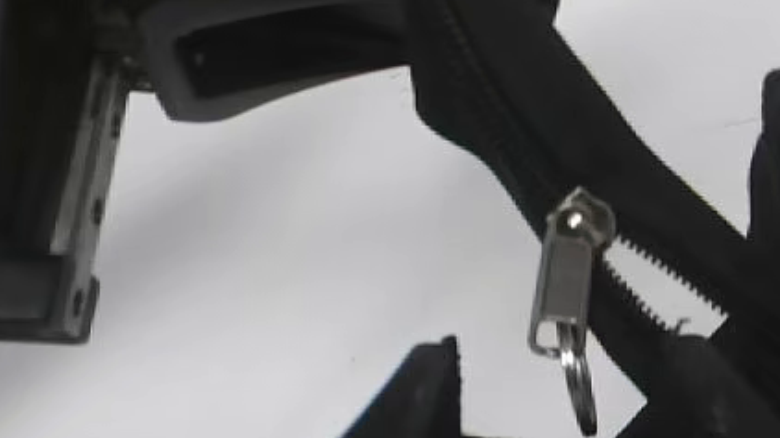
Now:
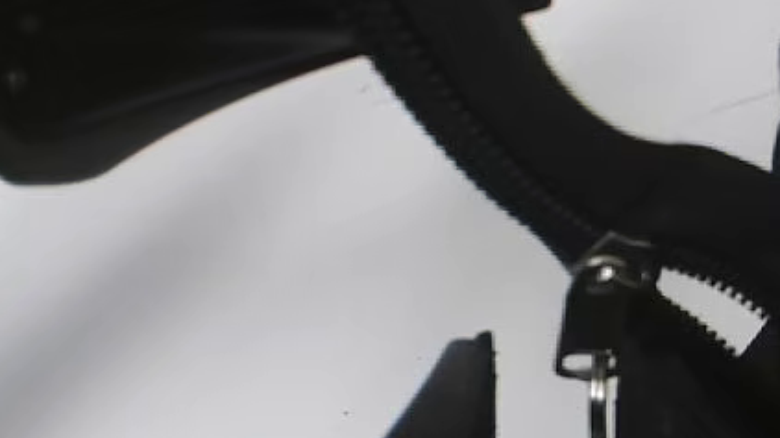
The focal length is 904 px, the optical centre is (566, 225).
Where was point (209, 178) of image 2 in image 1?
[260, 142]
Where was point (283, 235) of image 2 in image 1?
[322, 199]
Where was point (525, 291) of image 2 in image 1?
[531, 267]
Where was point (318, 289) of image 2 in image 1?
[349, 248]
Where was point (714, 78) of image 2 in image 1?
[711, 104]
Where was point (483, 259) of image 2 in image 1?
[496, 237]
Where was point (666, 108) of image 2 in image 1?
[667, 125]
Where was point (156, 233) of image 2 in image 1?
[207, 185]
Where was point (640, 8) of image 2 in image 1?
[654, 37]
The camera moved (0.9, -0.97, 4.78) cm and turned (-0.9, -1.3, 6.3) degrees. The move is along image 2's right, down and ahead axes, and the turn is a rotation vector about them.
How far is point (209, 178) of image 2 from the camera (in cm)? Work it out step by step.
Same point in image 1: (260, 142)
Lens distortion: small
Without the rotation = (260, 142) rotated by (0.9, 1.3, -6.3) degrees = (274, 161)
Disparity in x = 274 − 209 = 65 px
Pixels from centre = 274 − 566 = -292 px
Depth = (focal length × move right − pixels from centre × move ahead) ÷ disparity = (904 × 0.9 − (-292) × 4.78) ÷ 65 = (813.6 − (-1395.76)) ÷ 65 = 2209.36 ÷ 65 = 34.0 cm
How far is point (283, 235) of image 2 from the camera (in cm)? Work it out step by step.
Same point in image 1: (322, 199)
Lens distortion: small
Without the rotation = (322, 199) rotated by (0.9, 1.3, -6.3) degrees = (342, 211)
Disparity in x = 342 − 283 = 59 px
Pixels from centre = 342 − 566 = -224 px
Depth = (focal length × move right − pixels from centre × move ahead) ÷ disparity = (904 × 0.9 − (-224) × 4.78) ÷ 59 = (813.6 − (-1070.72)) ÷ 59 = 1884.32 ÷ 59 = 31.9 cm
